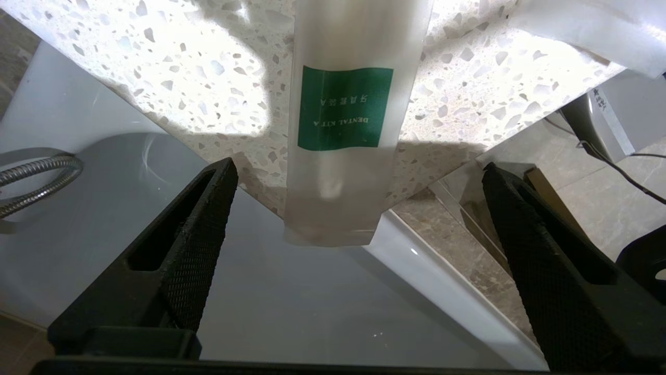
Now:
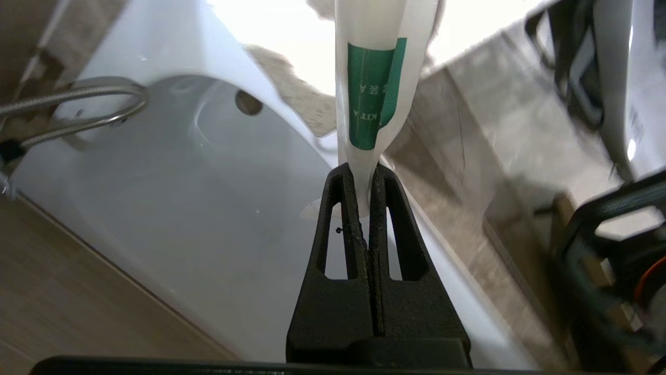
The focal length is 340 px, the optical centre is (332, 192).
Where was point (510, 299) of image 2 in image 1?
[515, 300]
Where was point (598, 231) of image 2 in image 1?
[653, 275]
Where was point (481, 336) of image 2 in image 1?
[491, 340]
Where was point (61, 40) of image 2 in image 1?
out of view
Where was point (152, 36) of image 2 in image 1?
[72, 97]
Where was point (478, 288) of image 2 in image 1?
[482, 296]
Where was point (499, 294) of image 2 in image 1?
[503, 297]
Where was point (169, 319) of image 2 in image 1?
out of view
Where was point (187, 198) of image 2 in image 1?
hidden
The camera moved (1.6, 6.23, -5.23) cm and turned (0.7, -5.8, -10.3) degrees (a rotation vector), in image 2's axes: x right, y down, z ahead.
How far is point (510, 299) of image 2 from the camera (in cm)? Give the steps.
Match in image 1: (515, 300)
Lens distortion: small
Without the rotation = (515, 300) rotated by (-0.7, 5.8, 10.3) degrees = (538, 347)
Parallax in y = 347 - 299 = 48 px
Pixels from centre = 347 - 192 = 155 px
Depth = (focal length · move down - pixels from centre · move ahead) / parallax = (340 · 6.23 - 155 · (-5.23)) / 48 = (2118.2 - (-810.65)) / 48 = 2928.85 / 48 = 61.0 cm
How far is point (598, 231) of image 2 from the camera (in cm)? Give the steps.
Match in image 1: (653, 275)
Lens distortion: small
Without the rotation = (653, 275) rotated by (-0.7, 5.8, 10.3) degrees = (703, 355)
Parallax in y = 355 - 231 = 124 px
Pixels from centre = 355 - 192 = 163 px
Depth = (focal length · move down - pixels from centre · move ahead) / parallax = (340 · 6.23 - 163 · (-5.23)) / 124 = (2118.2 - (-852.49)) / 124 = 2970.69 / 124 = 24.0 cm
